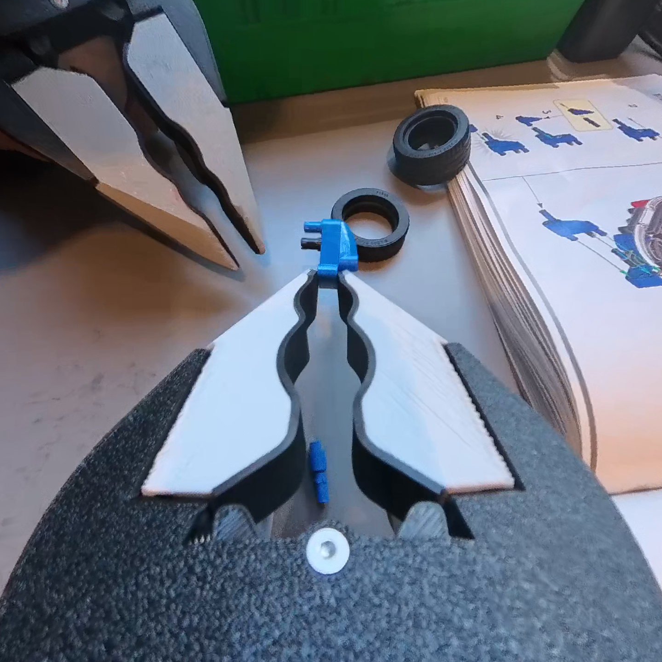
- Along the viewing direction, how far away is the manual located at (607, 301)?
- Approximately 158mm.
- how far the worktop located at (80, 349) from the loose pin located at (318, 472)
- Approximately 130mm.
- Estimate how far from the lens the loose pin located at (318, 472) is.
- Approximately 157mm.
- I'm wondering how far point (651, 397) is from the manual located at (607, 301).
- Approximately 41mm.
